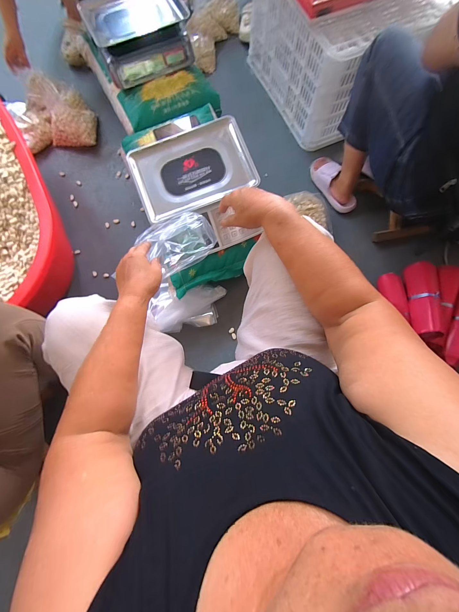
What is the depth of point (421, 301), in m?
0.768
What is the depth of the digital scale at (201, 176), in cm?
75.4
